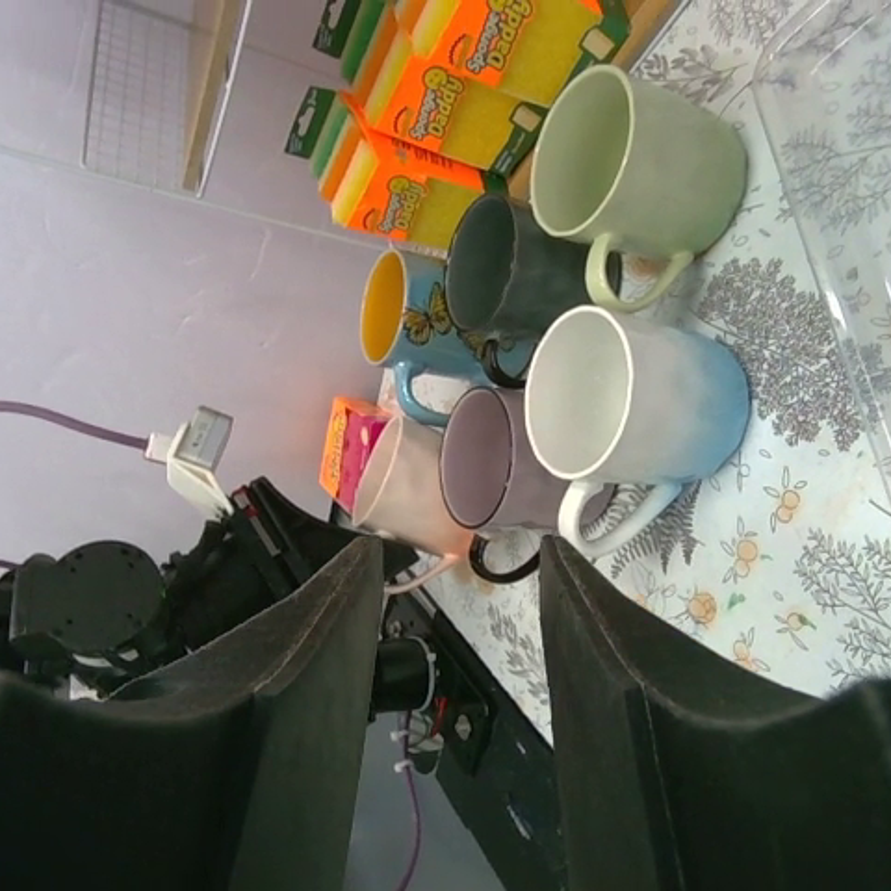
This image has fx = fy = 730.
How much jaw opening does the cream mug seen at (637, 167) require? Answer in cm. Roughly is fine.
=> 12 centimeters.
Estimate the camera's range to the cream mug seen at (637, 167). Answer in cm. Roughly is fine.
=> 35 centimeters.
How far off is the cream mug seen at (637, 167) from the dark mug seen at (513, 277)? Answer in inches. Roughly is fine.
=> 4 inches.
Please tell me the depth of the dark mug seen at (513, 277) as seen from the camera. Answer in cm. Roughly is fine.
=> 43 centimeters.
